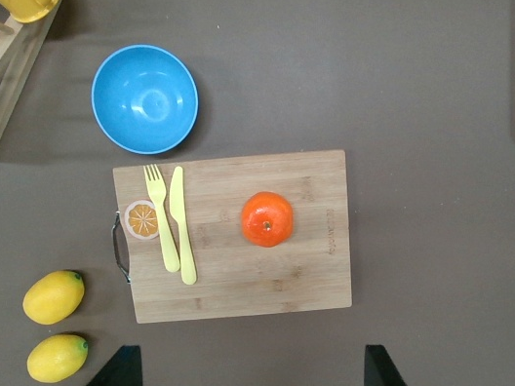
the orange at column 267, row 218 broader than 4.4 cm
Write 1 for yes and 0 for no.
1

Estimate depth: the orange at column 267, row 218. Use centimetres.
48.8 cm

